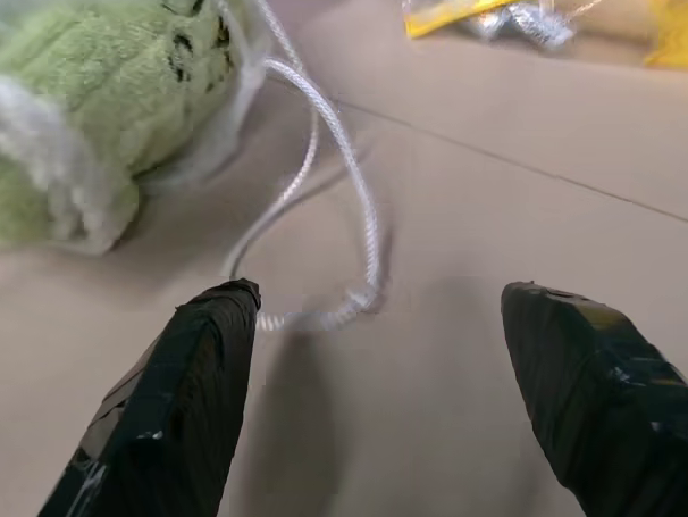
- point (413,410) observed depth: 10 centimeters
- camera depth of point (568,347): 7 centimeters
- point (399,439) camera distance: 10 centimeters
- camera distance point (344,16) minus point (366,216): 11 centimeters
- point (172,103) depth estimate: 13 centimeters
- point (443,397) camera range: 10 centimeters
- d(point (568,347), point (172,103)): 12 centimeters
